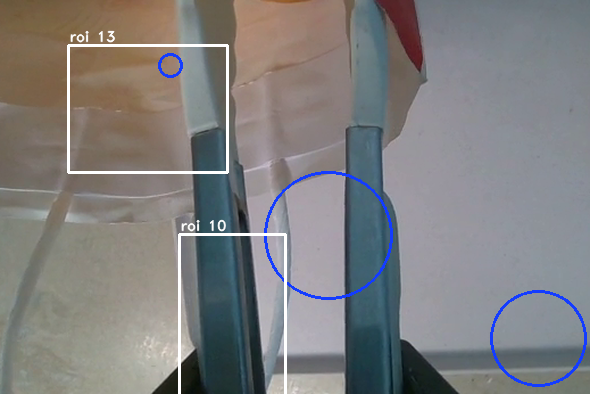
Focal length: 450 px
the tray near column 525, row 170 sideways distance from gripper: 13.2cm to the right
